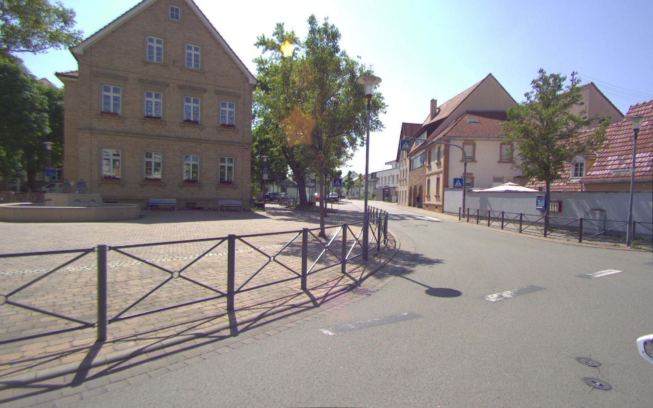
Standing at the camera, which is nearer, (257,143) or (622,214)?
(622,214)

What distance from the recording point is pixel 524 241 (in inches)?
489

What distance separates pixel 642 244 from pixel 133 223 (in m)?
19.0

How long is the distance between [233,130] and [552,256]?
22.6m

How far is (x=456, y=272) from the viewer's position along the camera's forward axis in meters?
7.33

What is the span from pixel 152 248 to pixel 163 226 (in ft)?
13.6

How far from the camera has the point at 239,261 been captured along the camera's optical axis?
760cm

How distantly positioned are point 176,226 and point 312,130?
6.14 meters

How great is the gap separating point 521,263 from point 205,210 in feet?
60.2

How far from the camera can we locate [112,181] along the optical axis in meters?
22.6

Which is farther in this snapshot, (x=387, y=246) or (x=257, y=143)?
(x=257, y=143)

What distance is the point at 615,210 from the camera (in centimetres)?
1507

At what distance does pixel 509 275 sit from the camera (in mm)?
6804

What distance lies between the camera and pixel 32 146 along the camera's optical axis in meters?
40.8

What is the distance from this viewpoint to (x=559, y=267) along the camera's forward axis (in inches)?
302

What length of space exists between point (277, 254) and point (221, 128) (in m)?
19.4

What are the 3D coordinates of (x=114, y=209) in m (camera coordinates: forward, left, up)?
(15.61, 10.01, -0.13)

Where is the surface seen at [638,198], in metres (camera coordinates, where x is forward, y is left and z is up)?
(14.15, -13.08, 0.32)

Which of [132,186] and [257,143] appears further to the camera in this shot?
[257,143]

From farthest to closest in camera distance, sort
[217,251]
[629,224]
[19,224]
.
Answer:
1. [629,224]
2. [19,224]
3. [217,251]

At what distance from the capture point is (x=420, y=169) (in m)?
41.2

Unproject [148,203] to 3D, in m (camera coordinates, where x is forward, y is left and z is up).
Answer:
(23.28, 12.55, 0.22)

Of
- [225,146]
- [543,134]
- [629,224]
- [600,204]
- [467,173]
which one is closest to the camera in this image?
[629,224]
